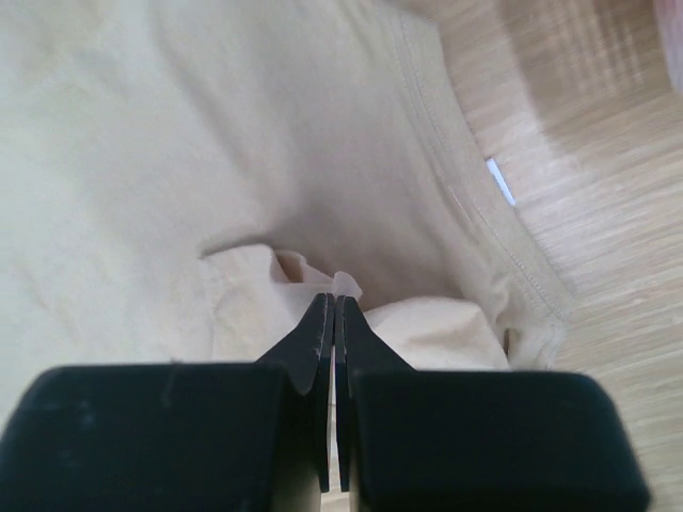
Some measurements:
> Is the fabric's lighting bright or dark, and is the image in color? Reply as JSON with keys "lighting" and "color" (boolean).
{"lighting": "bright", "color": true}
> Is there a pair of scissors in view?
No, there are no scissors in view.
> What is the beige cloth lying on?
a light wood-grain surface
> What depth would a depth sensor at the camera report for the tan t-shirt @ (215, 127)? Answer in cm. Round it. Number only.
25
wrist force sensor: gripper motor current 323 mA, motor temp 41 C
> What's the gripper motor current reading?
323 mA
